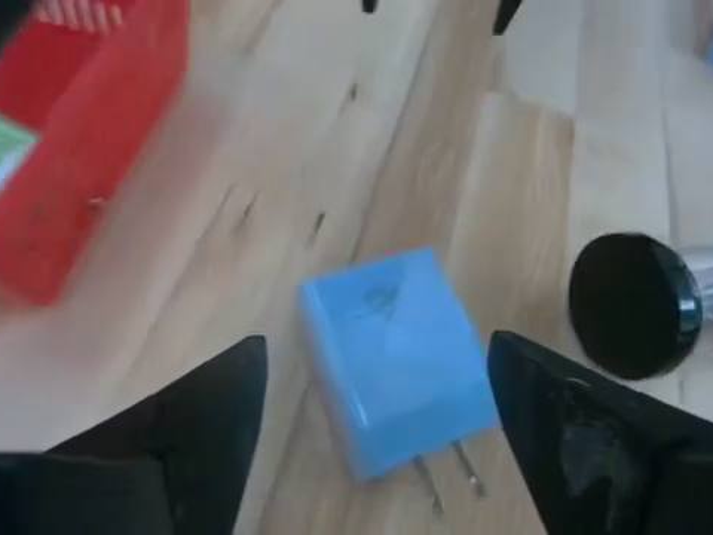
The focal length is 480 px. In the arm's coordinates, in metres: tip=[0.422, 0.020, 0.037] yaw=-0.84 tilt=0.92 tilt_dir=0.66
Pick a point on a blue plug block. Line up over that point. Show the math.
Blue plug block: pixel (392, 358)
Spot straight below the gripper: (366, 400)
Offset right in the image ≈ 0.009 m
Offset up in the image ≈ 0.013 m
Image right, in the arm's axes = (cos(yaw), sin(yaw)) = (cos(-0.84), sin(-0.84)) = (0.667, -0.745)
Image up, in the arm's axes = (-sin(yaw), cos(yaw)) = (0.745, 0.667)
Move = offset right · image right + offset up · image up = 0.009 · (0.667, -0.745) + 0.013 · (0.745, 0.667) = (0.016, 0.002) m
New position = tip + move = (0.422, 0.020) + (0.016, 0.002) = (0.438, 0.022) m
Distance to move = √(0.016² + 0.002²) = 0.016 m
Lined up to begin with (within 0.02 m)? 0.016 < 0.02, so yes
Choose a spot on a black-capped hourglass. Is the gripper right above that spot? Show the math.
Black-capped hourglass: pixel (694, 296)
Spot straight below the gripper: (366, 400)
Offset right in the image ≈ 0.089 m
Offset up in the image ≈ 0.023 m
Image right, in the arm's axes = (cos(yaw), sin(yaw)) = (cos(-0.84), sin(-0.84)) = (0.667, -0.745)
Image up, in the arm's axes = (-sin(yaw), cos(yaw)) = (0.745, 0.667)
Move = offset right · image right + offset up · image up = 0.089 · (0.667, -0.745) + 0.023 · (0.745, 0.667) = (0.076, -0.051) m
New position = tip + move = (0.422, 0.020) + (0.076, -0.051) = (0.498, -0.031) m
Distance to move = √(0.076² + (-0.051)²) = 0.092 m
Lined up (within 0.02 m)? 0.092 ≥ 0.02, so no
